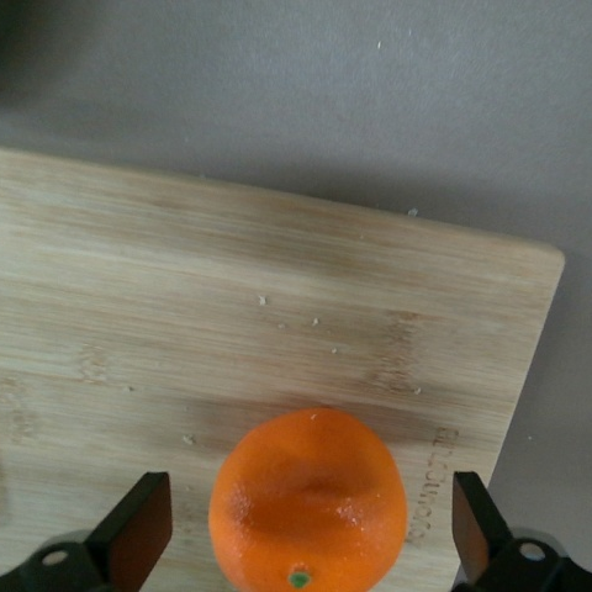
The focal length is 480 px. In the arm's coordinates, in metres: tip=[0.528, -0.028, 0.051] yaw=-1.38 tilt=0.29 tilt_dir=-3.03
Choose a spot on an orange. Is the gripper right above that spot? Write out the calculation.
Orange: at (307, 514)
Going straight down, the gripper lands at: (313, 477)
Offset right in the image ≈ -0.002 m
Offset up in the image ≈ -0.010 m
Image right, in the arm's axes = (cos(yaw), sin(yaw)) = (cos(-1.38), sin(-1.38)) = (0.190, -0.982)
Image up, in the arm's axes = (-sin(yaw), cos(yaw)) = (0.982, 0.190)
Move = offset right × image right + offset up × image up = -0.002 × (0.190, -0.982) + (-0.010) × (0.982, 0.190) = (-0.010, 0.000) m
Goal = tip + move = (0.528, -0.028) + (-0.010, 0.000) = (0.518, -0.028) m
Length of the move = √((-0.010)² + 0.000²) = 0.010 m
Lined up (within 0.02 m)? 0.010 < 0.02, so yes
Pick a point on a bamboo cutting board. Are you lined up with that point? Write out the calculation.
Bamboo cutting board: at (151, 313)
Going straight down, the gripper lands at: (313, 477)
Offset right in the image ≈ -0.068 m
Offset up in the image ≈ 0.044 m
Image right, in the arm's axes = (cos(yaw), sin(yaw)) = (cos(-1.38), sin(-1.38)) = (0.190, -0.982)
Image up, in the arm's axes = (-sin(yaw), cos(yaw)) = (0.982, 0.190)
Move = offset right × image right + offset up × image up = -0.068 × (0.190, -0.982) + 0.044 × (0.982, 0.190) = (0.030, 0.075) m
Goal = tip + move = (0.528, -0.028) + (0.030, 0.075) = (0.558, 0.047) m
Length of the move = √(0.030² + 0.075²) = 0.081 m
Lined up (within 0.02 m)? 0.081 ≥ 0.02, so no
